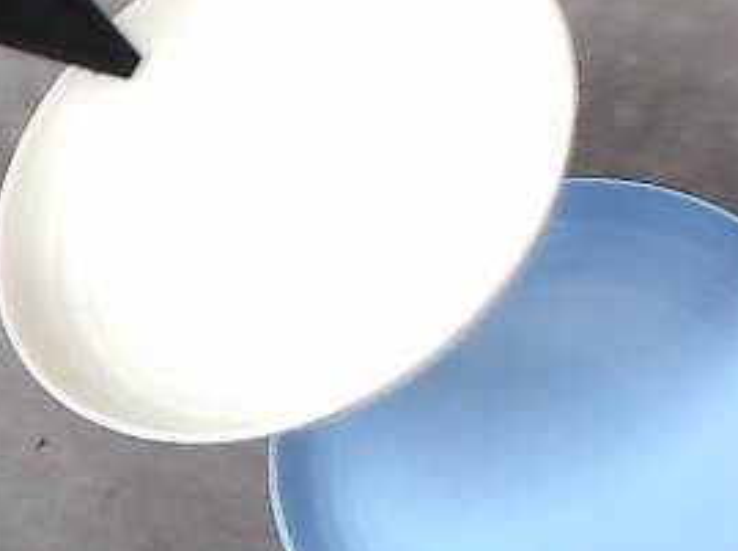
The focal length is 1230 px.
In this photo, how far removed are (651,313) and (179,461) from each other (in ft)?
0.610

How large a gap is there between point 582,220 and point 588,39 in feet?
0.358

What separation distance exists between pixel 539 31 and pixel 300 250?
3.95 inches

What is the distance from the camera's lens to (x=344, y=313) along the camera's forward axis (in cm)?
37.1

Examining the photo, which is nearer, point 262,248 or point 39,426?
point 262,248

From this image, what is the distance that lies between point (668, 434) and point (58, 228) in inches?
8.59

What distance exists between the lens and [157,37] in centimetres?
43.5

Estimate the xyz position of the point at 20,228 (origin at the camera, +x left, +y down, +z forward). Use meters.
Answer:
(0.117, -0.016, 0.413)

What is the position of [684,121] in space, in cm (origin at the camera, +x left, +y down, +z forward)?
(-12.8, -6.2, 50.1)

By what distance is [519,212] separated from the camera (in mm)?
346

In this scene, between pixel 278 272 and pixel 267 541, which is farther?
pixel 267 541

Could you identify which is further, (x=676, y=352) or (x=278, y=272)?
(x=676, y=352)

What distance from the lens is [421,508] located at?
43.1 cm

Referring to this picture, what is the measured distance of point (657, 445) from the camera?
1.391 ft

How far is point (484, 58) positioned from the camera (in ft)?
1.227

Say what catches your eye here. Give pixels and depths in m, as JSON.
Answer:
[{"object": "white plate", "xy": [289, 165], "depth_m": 0.406}, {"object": "blue plate", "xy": [604, 486], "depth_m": 0.421}]

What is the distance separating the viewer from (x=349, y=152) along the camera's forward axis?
1.310 feet

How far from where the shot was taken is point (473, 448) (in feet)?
1.442
